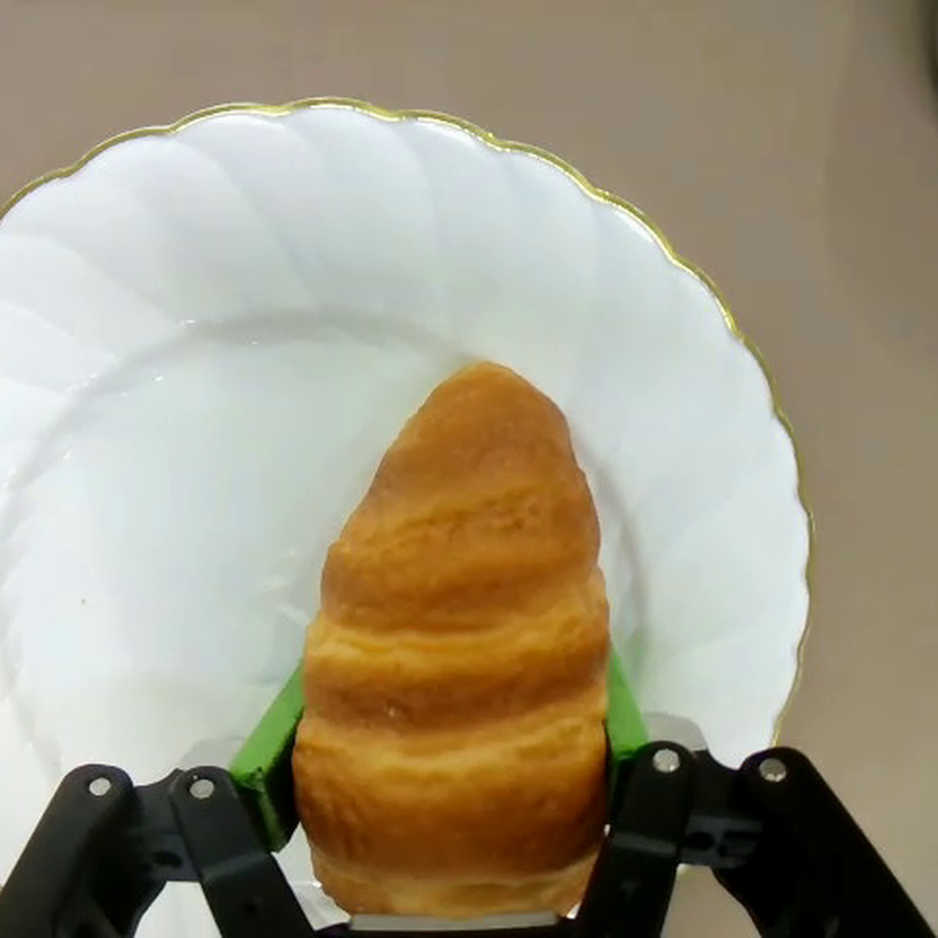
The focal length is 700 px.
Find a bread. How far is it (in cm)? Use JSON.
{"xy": [450, 753], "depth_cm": 10.7}
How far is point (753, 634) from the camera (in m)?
0.145
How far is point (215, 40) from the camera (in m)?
0.119
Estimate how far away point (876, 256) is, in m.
0.140
